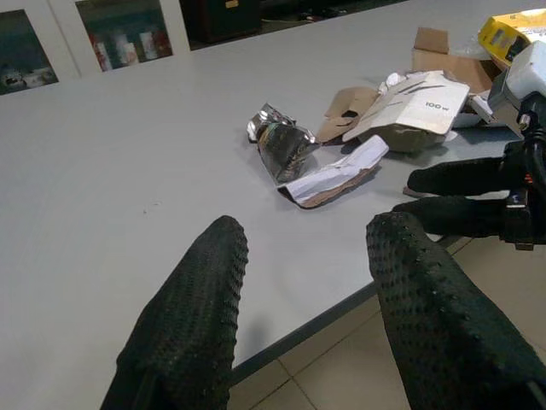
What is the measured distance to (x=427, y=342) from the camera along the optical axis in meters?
0.06

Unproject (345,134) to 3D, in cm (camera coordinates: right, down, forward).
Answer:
(6.7, -6.7, 34.6)

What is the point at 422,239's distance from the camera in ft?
0.26

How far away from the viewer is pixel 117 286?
23.6 centimetres

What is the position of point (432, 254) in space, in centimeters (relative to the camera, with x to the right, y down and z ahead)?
(3.2, 1.1, 7.2)

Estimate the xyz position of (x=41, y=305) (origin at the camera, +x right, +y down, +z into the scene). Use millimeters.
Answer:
(-156, 68, 228)

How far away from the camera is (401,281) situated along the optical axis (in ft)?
0.25

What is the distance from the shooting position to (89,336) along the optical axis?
207mm

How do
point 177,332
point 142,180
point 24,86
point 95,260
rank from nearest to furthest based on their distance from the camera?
point 177,332
point 95,260
point 142,180
point 24,86

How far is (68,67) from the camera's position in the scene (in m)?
0.92

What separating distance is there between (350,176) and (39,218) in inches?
10.86

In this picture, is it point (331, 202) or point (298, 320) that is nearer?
point (298, 320)

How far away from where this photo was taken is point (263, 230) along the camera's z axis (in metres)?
0.27

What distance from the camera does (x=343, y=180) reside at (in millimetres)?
293

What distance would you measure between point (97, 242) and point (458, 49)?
0.61 metres

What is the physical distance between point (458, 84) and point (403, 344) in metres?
0.34

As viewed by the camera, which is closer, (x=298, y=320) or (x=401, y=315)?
(x=401, y=315)

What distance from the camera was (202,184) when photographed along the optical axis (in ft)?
1.08

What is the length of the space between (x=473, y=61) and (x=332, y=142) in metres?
0.25

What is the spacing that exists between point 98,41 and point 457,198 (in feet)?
3.62

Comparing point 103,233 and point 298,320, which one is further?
point 103,233

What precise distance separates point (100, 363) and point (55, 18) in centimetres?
97.5

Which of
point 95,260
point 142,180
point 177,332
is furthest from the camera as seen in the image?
point 142,180
